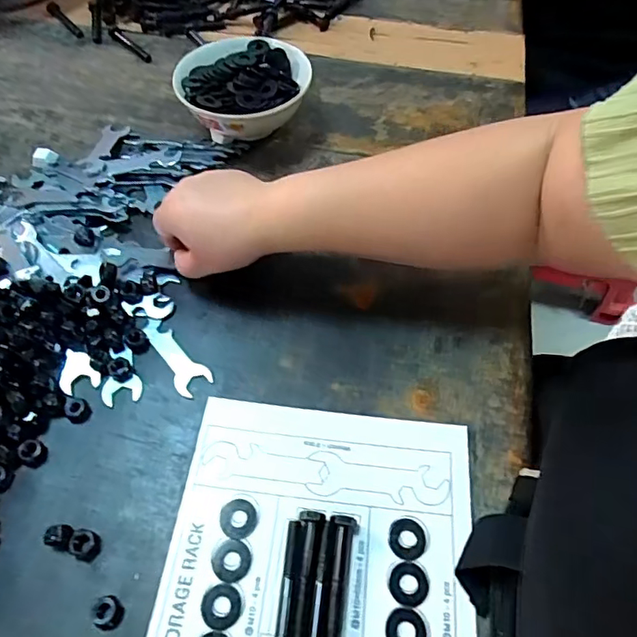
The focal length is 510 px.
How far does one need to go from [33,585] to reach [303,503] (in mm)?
175

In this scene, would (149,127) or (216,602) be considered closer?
(216,602)

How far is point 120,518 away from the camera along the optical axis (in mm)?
350

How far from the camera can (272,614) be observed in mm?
314

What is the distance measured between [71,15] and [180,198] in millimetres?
502

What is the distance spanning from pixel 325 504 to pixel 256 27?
2.037 ft

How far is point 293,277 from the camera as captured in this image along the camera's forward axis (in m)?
0.451

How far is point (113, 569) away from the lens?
333 mm

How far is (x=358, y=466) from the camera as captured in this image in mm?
366

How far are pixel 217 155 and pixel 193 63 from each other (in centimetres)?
10.5

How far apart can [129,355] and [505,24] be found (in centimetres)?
66.7

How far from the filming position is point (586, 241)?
324 millimetres

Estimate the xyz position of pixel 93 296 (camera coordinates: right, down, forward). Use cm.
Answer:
(-18.0, -1.9, 41.2)

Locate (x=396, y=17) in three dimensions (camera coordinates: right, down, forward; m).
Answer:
(0.108, -0.419, 0.701)

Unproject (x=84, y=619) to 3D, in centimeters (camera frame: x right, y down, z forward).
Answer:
(-14.0, 18.0, 31.7)

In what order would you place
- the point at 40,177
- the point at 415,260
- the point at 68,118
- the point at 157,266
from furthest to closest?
the point at 68,118
the point at 40,177
the point at 157,266
the point at 415,260

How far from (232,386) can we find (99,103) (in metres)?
0.403

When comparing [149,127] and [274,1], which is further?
[274,1]

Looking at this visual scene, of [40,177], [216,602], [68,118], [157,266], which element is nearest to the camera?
[216,602]

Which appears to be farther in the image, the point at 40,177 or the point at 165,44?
the point at 165,44

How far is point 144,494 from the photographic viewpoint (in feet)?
1.177

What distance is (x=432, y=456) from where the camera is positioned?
368 millimetres

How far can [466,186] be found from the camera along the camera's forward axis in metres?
0.339
